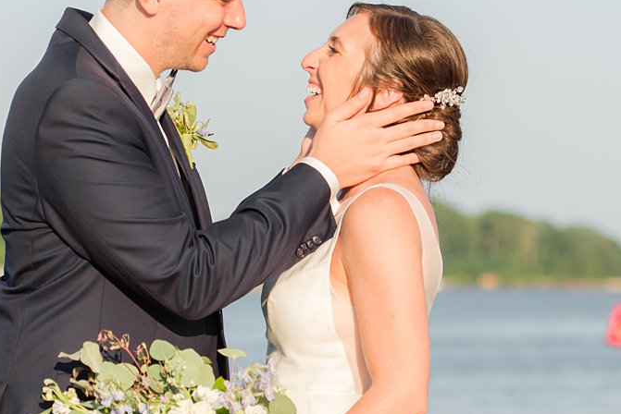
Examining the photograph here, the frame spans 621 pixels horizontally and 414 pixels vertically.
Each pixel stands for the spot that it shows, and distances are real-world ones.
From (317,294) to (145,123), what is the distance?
0.78 meters

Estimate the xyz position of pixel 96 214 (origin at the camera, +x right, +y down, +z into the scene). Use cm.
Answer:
(-49, 2, 350)

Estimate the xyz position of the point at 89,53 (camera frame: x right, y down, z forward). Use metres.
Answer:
(-0.54, -0.37, 3.72)

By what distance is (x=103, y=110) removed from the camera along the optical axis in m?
3.57

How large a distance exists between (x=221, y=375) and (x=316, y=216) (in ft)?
1.75

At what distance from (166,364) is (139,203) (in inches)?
14.6

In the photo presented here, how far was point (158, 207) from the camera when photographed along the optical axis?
3.51 metres

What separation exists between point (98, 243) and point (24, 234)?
274mm

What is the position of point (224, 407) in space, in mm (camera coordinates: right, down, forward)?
(-191, 445, 3424)

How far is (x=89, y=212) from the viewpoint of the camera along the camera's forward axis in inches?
138

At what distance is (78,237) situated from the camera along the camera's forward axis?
3587 millimetres

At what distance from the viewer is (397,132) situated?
12.9 ft

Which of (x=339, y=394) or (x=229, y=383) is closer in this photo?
(x=229, y=383)

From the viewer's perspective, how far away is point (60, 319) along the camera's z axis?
3647 millimetres

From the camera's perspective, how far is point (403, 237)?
391cm

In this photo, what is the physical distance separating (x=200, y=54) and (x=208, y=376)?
0.86 meters

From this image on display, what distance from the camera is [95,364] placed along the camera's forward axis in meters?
3.44

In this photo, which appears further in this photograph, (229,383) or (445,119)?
(445,119)

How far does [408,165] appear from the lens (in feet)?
13.9

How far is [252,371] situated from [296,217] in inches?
15.2
